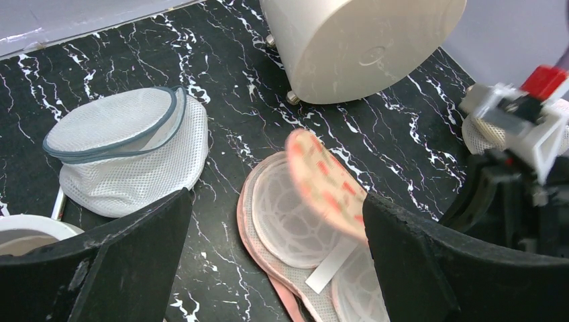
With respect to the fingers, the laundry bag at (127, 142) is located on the left.
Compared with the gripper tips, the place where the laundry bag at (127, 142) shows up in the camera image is higher.
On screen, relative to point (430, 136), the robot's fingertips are lower.
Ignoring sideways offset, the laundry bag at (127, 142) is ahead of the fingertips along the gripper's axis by 13 centimetres.
